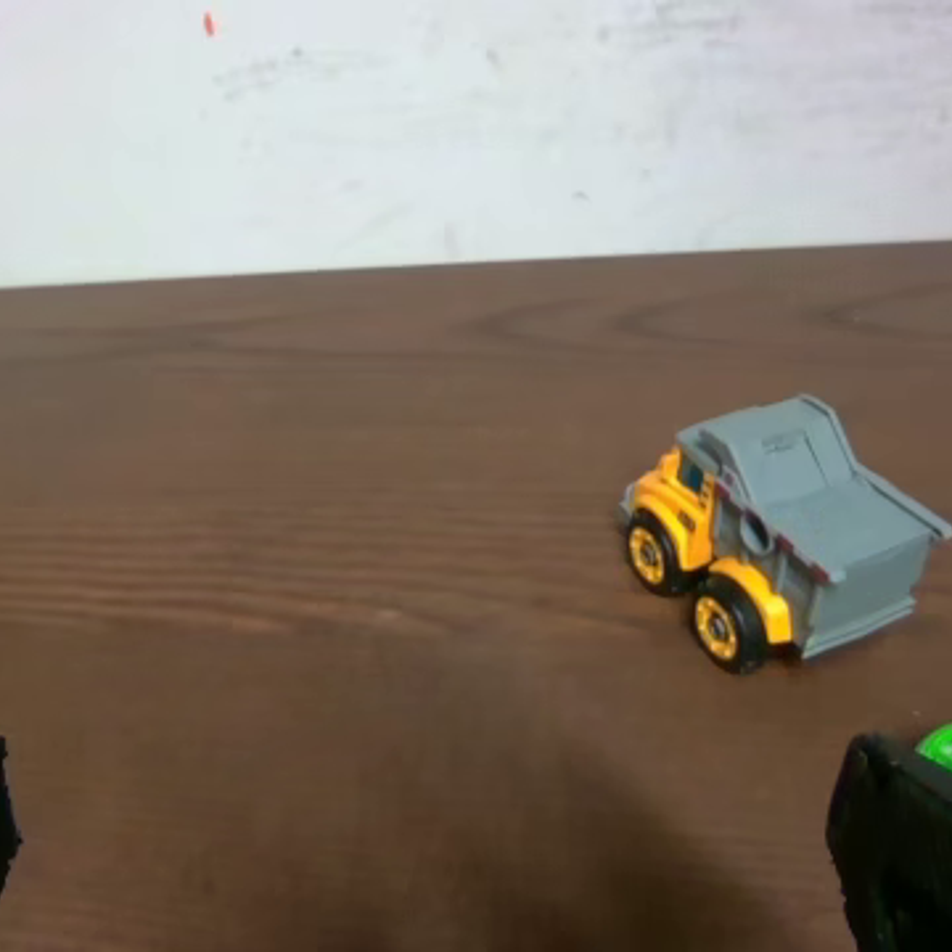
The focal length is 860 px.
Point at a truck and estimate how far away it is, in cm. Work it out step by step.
Position in the image: (776, 532)
Endpoints: (677, 439), (871, 633)
Size in the image = sqrt((871 - 677)^2 + (633 - 439)^2) = 274 px
Actual size: about 8.9 cm
Depth = focal length * actual size / size in the image = 860 * 8.9 / 274 = 27.9 cm
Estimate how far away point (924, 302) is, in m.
0.50
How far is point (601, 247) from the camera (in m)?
0.59
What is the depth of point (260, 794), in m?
0.28
